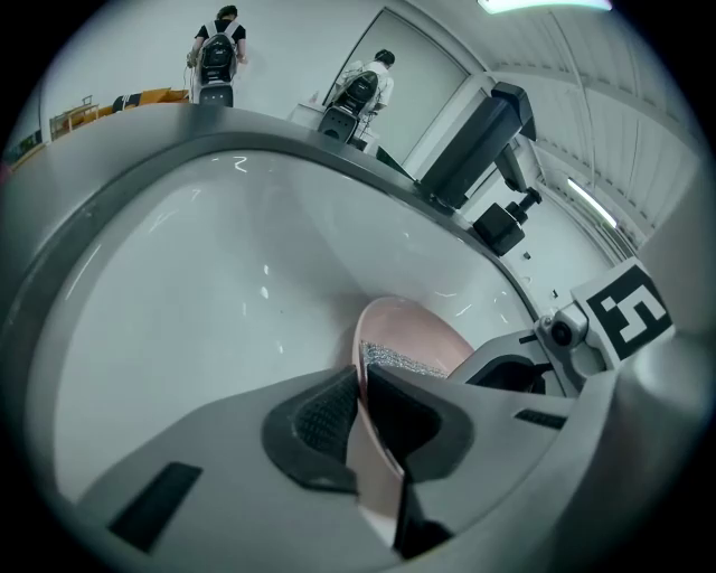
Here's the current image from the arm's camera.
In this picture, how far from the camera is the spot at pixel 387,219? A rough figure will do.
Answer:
around 0.16 m
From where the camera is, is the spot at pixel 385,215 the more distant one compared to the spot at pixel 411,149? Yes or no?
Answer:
no
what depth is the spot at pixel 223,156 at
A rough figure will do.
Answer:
around 0.07 m
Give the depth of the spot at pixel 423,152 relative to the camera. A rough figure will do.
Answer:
around 2.19 m
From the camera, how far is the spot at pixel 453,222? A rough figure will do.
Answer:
around 0.18 m
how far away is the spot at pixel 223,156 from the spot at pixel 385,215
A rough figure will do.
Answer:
around 0.14 m
